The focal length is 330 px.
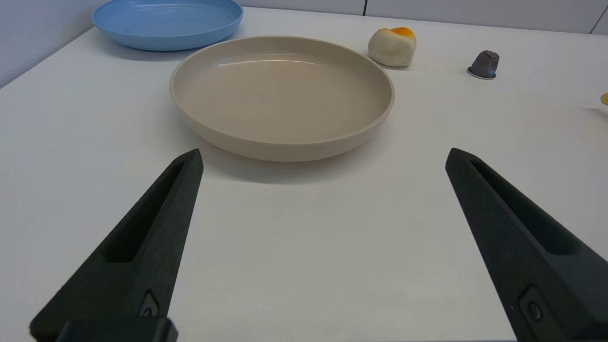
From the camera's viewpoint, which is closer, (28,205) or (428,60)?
(28,205)

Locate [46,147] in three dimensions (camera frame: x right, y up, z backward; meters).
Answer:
(-0.215, 0.019, -0.269)

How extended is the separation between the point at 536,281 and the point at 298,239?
15.3cm

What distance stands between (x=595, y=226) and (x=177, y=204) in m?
0.289

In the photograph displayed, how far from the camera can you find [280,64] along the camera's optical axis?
1.272 ft

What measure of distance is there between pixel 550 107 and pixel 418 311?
324 mm

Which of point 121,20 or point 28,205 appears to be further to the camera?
point 121,20

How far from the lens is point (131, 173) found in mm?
252

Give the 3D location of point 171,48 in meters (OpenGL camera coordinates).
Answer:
(-0.165, 0.152, -0.401)

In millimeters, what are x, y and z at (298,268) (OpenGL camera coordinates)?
(-3, -60, -197)

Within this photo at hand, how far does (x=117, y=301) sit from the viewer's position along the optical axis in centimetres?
6.3

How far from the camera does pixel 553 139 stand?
0.318 m

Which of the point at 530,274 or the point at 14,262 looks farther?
the point at 14,262

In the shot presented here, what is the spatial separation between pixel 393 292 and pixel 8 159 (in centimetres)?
30.5

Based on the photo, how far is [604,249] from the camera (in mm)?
219

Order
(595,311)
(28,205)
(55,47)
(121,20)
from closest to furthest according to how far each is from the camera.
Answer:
(595,311)
(28,205)
(55,47)
(121,20)

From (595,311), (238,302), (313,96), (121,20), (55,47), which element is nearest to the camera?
(595,311)

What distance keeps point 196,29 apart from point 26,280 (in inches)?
15.55

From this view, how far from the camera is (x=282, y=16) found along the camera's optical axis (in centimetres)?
55.2

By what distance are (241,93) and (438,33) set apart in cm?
37.8

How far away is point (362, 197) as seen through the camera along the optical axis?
24.5cm

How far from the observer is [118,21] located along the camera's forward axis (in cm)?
45.5

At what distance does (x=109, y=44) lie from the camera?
43.2 cm
